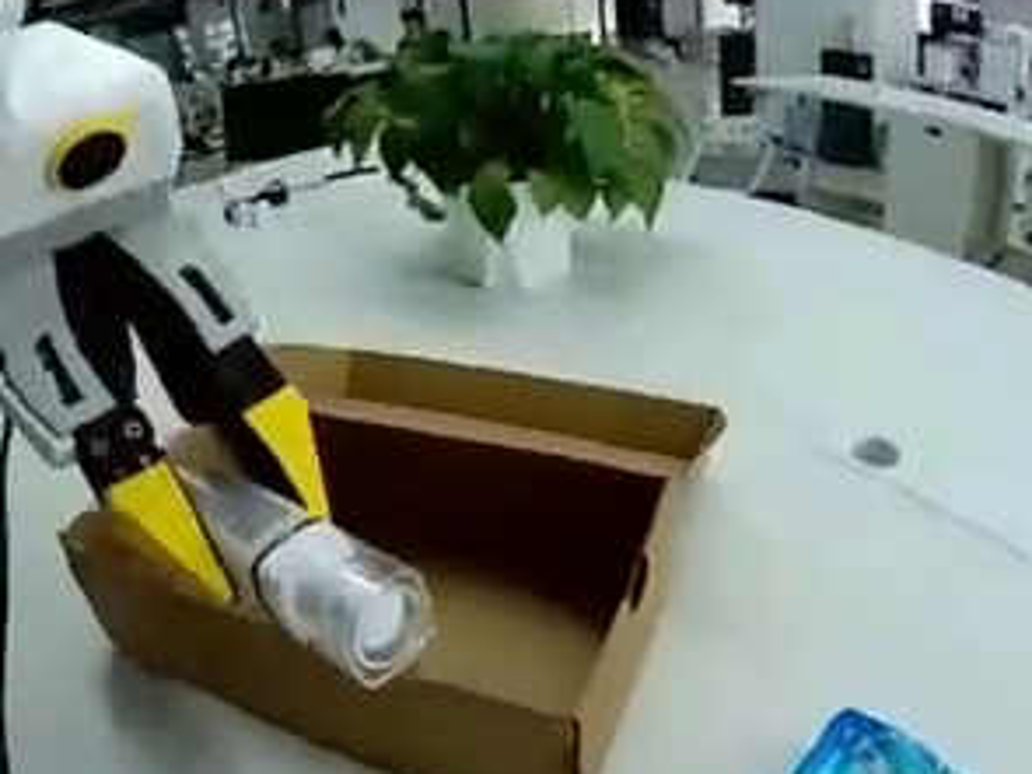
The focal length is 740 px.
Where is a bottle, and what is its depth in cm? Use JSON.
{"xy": [344, 600], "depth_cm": 18.1}
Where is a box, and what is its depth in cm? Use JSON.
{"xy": [526, 492], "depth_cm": 40.5}
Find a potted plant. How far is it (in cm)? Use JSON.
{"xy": [526, 134], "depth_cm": 64.7}
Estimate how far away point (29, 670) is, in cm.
41.6
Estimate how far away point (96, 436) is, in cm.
20.0
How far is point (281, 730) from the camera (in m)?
0.363
